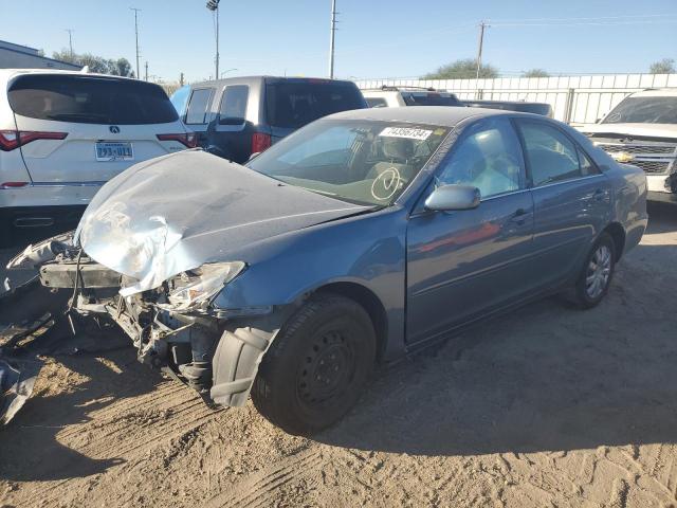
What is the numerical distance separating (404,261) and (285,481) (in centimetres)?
128

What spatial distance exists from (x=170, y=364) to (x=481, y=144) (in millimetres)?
2402

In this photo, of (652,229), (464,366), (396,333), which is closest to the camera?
(396,333)

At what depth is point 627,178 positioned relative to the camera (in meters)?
4.88

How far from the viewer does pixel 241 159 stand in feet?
23.1

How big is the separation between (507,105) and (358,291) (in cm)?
1147

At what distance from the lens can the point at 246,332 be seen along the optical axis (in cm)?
256

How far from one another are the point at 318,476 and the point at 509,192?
2264 mm

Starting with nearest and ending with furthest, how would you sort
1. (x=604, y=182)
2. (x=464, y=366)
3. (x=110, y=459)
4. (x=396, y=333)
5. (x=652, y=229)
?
1. (x=110, y=459)
2. (x=396, y=333)
3. (x=464, y=366)
4. (x=604, y=182)
5. (x=652, y=229)

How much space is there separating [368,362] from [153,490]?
1.25 m

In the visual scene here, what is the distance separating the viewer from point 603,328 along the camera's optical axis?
452cm

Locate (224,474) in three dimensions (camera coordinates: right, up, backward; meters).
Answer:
(-0.54, -1.05, -2.60)

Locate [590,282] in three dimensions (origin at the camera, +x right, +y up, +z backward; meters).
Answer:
(2.22, -0.25, -4.80)

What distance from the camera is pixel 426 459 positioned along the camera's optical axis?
2.79 m

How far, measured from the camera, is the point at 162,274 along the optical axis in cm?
260

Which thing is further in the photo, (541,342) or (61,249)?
(541,342)

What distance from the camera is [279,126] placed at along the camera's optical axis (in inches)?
269

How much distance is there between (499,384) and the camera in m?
3.54

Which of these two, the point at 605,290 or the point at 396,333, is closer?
the point at 396,333

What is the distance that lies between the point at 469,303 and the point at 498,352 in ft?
2.15

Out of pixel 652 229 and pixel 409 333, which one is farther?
pixel 652 229

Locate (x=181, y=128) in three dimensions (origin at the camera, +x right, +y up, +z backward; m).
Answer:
(-1.64, 1.31, -5.69)

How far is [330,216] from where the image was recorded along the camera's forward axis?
291 centimetres
